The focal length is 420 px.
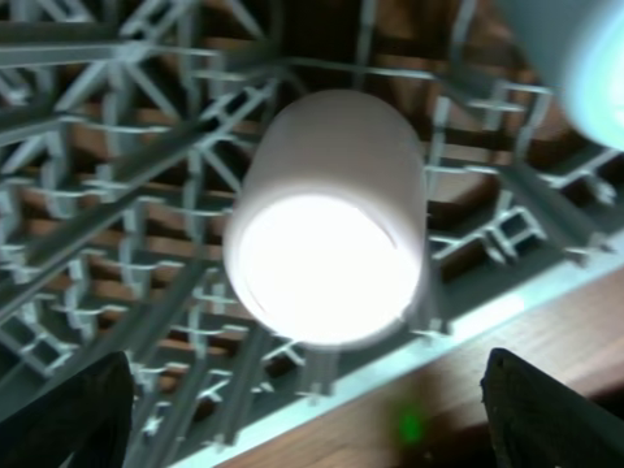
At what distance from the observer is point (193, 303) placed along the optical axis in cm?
24.2

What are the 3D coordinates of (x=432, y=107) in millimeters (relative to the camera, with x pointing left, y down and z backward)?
(-54, -57, -189)

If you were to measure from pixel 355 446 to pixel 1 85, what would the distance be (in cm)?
30.8

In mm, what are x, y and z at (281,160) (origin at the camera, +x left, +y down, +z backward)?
(9, -22, -126)

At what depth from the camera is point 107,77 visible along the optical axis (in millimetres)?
201

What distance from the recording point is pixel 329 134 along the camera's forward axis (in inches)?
5.25

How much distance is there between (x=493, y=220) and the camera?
7.95 inches

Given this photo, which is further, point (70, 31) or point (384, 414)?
point (384, 414)

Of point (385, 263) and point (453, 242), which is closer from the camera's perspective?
point (385, 263)

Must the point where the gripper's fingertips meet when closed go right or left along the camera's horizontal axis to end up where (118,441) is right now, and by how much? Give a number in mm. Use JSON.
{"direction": "left", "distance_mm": 38}

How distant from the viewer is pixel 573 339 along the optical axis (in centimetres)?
24.2

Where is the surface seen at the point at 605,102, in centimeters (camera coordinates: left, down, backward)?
(-6.6, -3.0, -9.4)

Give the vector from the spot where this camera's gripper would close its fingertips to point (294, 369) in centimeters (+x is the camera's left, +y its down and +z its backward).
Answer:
(1.1, 5.2, -17.3)

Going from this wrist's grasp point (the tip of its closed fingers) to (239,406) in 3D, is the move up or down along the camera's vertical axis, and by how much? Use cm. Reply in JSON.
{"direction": "down", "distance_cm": 4.6}

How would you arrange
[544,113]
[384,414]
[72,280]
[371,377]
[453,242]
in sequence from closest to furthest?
[544,113], [453,242], [371,377], [72,280], [384,414]

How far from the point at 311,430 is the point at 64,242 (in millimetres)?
217

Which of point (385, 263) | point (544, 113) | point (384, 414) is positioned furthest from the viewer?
point (384, 414)

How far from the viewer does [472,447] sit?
29.1 centimetres

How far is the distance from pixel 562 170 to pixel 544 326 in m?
0.097

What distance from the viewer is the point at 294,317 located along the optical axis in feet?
0.421

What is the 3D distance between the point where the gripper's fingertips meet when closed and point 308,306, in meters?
0.034

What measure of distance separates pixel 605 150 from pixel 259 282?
163 mm

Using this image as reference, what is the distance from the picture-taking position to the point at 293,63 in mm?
183

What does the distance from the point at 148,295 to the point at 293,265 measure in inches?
6.65

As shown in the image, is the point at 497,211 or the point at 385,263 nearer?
the point at 385,263

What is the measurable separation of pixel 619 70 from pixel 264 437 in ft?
0.852

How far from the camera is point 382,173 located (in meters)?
0.124
